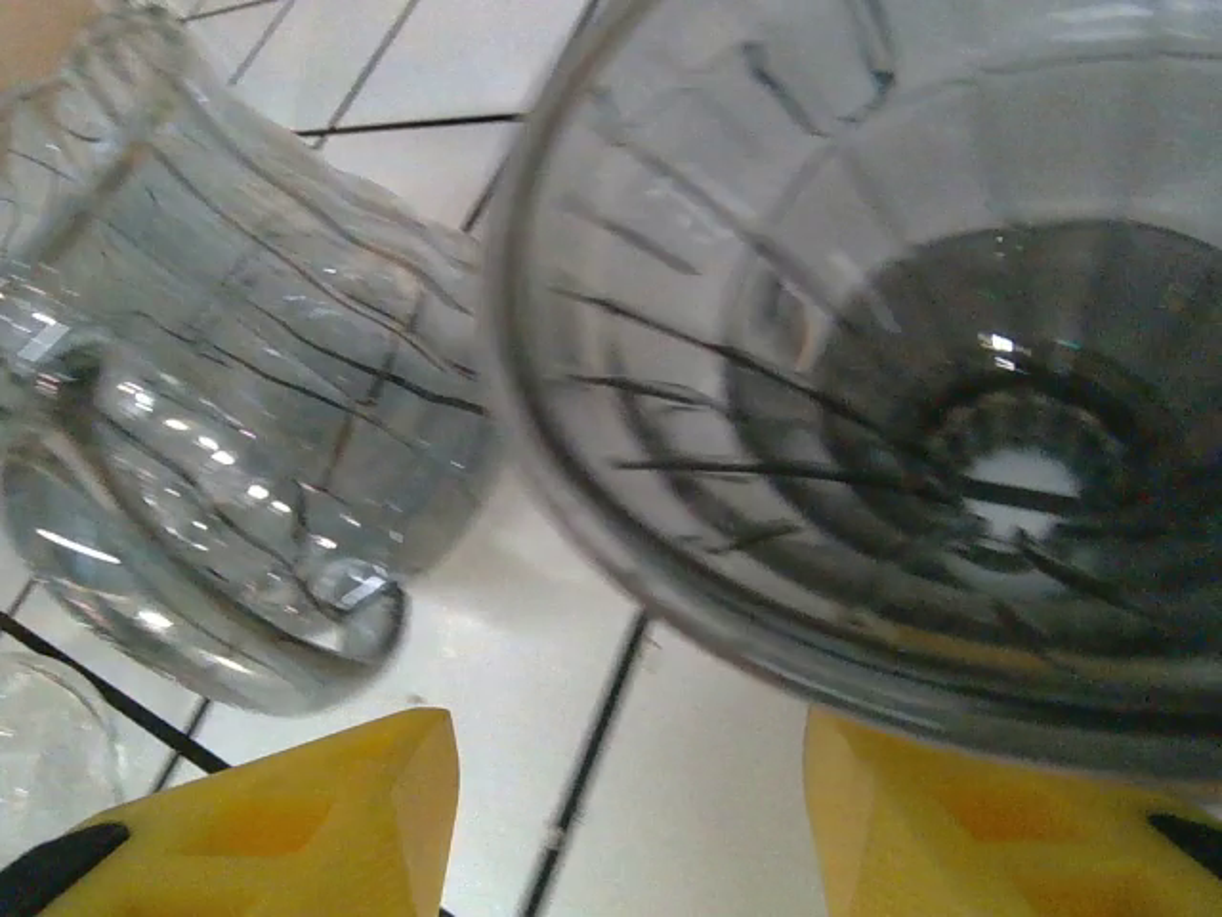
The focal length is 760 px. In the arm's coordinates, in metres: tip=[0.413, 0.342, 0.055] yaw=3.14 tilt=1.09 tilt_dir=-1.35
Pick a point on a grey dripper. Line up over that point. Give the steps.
Grey dripper: pixel (917, 423)
Going straight down, the gripper lands at: (718, 794)
Error right in the image ~ 0.044 m
Error up in the image ~ 0.057 m
Image right, in the arm's axes = (cos(yaw), sin(yaw)) = (cos(3.14), sin(3.14)) = (-1.000, 0.002)
Image up, in the arm's axes = (-sin(yaw), cos(yaw)) = (-0.002, -1.000)
Move = error right * image right + error up * image up = 0.044 * (-1.000, 0.002) + 0.057 * (-0.002, -1.000) = (-0.044, -0.057) m
Goal = tip + move = (0.413, 0.342) + (-0.044, -0.057) = (0.369, 0.285) m
Length of the move = sqrt((-0.044)**2 + (-0.057)**2) = 0.072 m
Lined up to begin with (within 0.02 m)? 0.072 >= 0.02, so no
